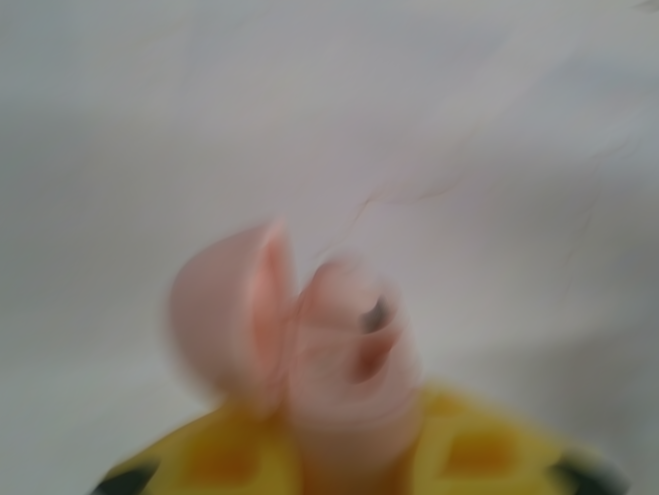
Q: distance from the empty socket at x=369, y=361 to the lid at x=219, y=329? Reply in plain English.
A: The real-world distance between the empty socket at x=369, y=361 and the lid at x=219, y=329 is approximately 2.8 cm.
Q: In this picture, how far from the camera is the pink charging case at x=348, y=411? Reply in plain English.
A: In camera coordinates, the pink charging case at x=348, y=411 has a depth of 6.4 cm.
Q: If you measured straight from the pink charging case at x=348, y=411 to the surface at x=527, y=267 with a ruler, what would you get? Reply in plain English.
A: The surface at x=527, y=267 lies at a distance from the pink charging case at x=348, y=411 of about 28.9 cm.
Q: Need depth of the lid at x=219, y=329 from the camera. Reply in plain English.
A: From the lens, the lid at x=219, y=329 is about 6.5 cm away.
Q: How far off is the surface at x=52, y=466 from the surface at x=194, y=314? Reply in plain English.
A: Taking depth into account, the surface at x=194, y=314 and the surface at x=52, y=466 are 16.5 cm apart.
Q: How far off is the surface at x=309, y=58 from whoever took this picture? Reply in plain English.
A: The distance between the lens and the surface at x=309, y=58 is 30.9 cm.
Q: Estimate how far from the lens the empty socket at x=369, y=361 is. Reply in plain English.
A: The empty socket at x=369, y=361 is at a depth of 8.0 cm.
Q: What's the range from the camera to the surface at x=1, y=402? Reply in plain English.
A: The surface at x=1, y=402 is at a depth of 18.6 cm.
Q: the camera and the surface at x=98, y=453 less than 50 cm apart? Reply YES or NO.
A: YES.
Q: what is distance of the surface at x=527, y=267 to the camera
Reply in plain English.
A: The camera sees the surface at x=527, y=267 at a depth of 32.0 cm.
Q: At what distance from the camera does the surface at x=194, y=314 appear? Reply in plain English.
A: The depth of the surface at x=194, y=314 is 6.7 cm.
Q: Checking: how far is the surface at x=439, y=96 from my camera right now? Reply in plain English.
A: The depth of the surface at x=439, y=96 is 34.6 cm.
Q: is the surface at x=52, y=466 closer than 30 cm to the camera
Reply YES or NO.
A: YES.
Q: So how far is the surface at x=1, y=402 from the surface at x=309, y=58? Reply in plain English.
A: As the crow flies, the surface at x=1, y=402 to the surface at x=309, y=58 is 24.8 cm.
